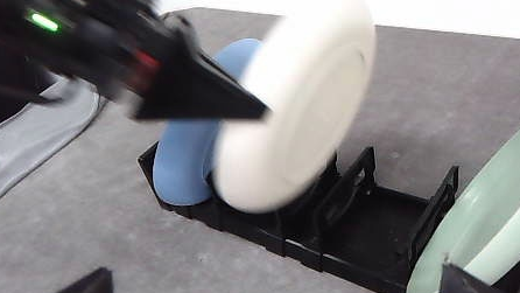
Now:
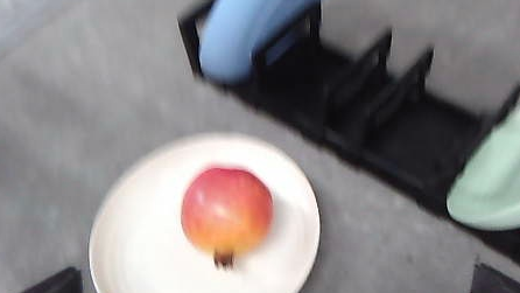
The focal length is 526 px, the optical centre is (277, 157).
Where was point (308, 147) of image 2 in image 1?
[272, 260]
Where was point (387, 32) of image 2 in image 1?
hidden
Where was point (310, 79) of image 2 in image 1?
hidden
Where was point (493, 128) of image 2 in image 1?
[442, 210]
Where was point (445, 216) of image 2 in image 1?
out of view
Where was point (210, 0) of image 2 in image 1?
hidden
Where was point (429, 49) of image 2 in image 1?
[367, 146]
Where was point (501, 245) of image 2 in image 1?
out of view
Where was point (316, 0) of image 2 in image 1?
hidden
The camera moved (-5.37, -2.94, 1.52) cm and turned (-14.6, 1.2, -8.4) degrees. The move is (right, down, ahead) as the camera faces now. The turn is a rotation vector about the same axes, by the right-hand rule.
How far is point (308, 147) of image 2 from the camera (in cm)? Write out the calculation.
Match in image 1: (272, 260)
Lens distortion: small
Corrected for the turn = (272, 260) rotated by (14.6, -1.2, 8.4) degrees = (256, 123)
Parallax in x = 256 − 308 = -52 px
Pixels from centre = 256 − 277 = -21 px
Depth = (focal length × move right − pixels from centre × move ahead) ÷ parallax = (526 × (-5.37) − (-21) × 1.52) ÷ (-52) = (-2824.62 − (-31.92)) ÷ (-52) = -2792.7 ÷ (-52) = 53.7 cm
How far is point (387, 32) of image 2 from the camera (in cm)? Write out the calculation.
Match in image 1: hidden, so can't triangulate
Estimated depth ≈ 52.8 cm
